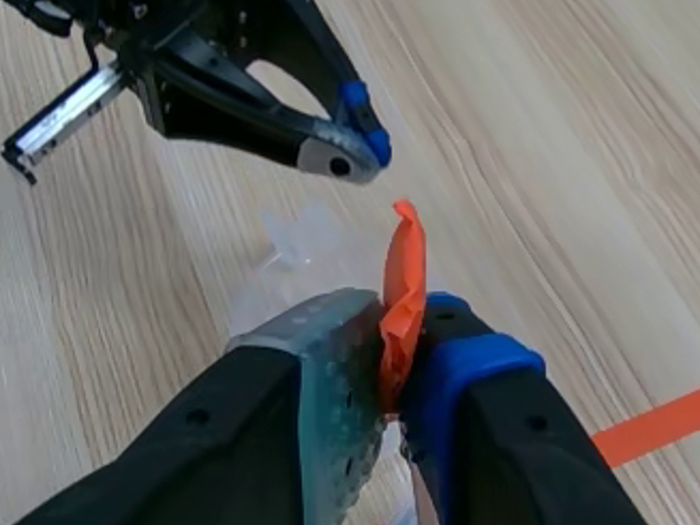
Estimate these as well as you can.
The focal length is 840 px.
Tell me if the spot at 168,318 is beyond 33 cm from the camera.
yes
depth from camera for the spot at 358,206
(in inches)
20.0
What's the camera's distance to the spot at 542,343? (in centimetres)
45.5
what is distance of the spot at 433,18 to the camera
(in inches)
23.2
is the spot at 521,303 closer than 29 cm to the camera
no
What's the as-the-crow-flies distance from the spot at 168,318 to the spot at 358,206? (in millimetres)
127
